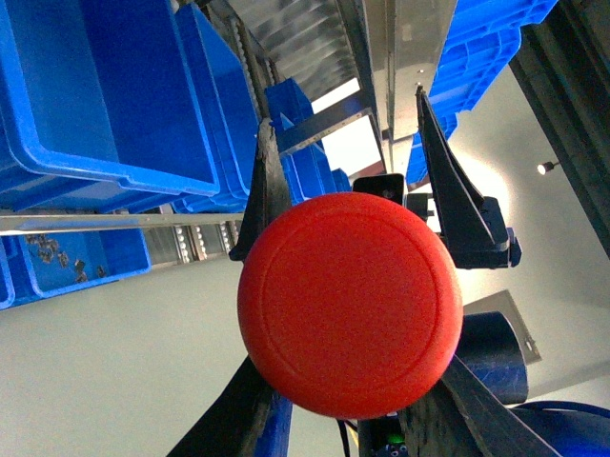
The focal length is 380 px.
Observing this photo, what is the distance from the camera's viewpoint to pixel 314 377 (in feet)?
0.201

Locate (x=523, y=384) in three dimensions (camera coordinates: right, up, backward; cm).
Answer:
(11.8, -8.2, -20.3)

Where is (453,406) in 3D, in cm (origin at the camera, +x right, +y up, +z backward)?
(2.6, -3.0, -6.6)

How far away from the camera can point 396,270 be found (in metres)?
0.062

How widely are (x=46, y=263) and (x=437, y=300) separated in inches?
43.47

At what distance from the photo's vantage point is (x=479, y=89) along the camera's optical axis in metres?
0.742

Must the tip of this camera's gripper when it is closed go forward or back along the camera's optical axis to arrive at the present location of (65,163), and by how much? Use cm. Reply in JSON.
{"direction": "forward", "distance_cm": 21.3}

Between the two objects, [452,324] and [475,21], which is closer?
[452,324]

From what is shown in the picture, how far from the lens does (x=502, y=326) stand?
0.703ft

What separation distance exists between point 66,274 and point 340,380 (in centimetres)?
112.3

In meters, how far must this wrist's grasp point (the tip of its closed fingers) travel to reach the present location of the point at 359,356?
0.041

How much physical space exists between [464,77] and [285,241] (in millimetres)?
719

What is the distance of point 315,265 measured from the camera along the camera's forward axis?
0.063 metres

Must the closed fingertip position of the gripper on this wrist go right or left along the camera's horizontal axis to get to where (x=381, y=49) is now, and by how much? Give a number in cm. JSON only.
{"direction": "right", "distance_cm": 8.5}

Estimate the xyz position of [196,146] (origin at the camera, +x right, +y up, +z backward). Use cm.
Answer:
(-17.0, 13.6, -60.0)

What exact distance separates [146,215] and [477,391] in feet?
2.068

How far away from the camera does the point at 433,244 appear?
0.209ft

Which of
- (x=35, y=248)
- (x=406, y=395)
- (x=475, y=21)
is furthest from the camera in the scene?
(x=35, y=248)

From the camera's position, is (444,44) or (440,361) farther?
(444,44)

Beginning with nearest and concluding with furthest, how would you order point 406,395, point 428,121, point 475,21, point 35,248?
1. point 406,395
2. point 428,121
3. point 475,21
4. point 35,248

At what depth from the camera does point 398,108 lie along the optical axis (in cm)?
69.9

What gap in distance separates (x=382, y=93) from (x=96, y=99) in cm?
46.7

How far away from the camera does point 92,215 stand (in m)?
0.518

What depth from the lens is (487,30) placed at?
0.499m

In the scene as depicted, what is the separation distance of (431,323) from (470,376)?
21 mm

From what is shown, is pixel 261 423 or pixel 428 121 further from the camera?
pixel 428 121

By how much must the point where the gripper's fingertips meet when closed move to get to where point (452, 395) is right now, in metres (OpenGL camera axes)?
(0.017, -0.008, 0.034)
